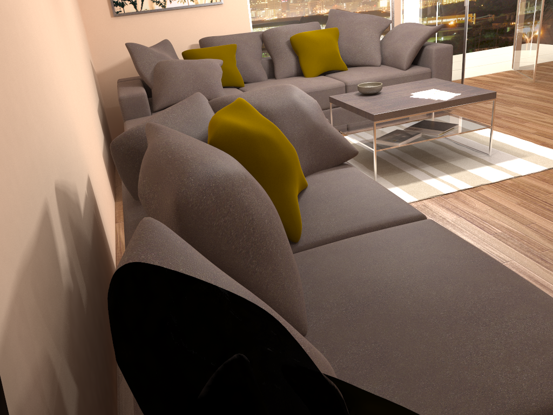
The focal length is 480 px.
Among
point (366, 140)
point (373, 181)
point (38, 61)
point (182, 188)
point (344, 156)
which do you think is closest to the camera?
point (182, 188)

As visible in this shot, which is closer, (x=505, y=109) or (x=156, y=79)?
(x=156, y=79)

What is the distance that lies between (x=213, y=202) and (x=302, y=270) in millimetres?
628

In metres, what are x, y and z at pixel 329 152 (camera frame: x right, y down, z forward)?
(0.29, -0.31, 2.67)

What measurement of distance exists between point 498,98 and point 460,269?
498cm

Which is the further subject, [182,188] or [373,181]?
[373,181]

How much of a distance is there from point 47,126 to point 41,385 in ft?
3.64

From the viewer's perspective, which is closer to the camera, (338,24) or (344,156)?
(344,156)

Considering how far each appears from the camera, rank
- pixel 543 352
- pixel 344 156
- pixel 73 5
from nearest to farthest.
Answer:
pixel 543 352
pixel 344 156
pixel 73 5

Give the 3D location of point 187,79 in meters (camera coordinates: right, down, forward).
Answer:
(-0.85, -1.23, 4.58)

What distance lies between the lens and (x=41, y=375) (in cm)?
110

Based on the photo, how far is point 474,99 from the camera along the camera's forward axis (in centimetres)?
386

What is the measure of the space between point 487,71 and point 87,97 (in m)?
6.13

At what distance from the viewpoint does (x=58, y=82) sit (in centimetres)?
238

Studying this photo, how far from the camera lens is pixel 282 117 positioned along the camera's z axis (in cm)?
256

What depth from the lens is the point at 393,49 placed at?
17.4ft

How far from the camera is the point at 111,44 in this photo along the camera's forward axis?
5.48m

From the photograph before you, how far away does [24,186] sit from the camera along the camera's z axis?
1.32 meters

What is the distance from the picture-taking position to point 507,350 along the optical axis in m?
1.28

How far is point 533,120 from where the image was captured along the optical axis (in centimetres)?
494

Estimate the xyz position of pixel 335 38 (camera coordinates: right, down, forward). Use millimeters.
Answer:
(676, -1928, 5471)

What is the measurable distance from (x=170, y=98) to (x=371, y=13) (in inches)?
128

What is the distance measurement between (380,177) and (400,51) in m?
1.99
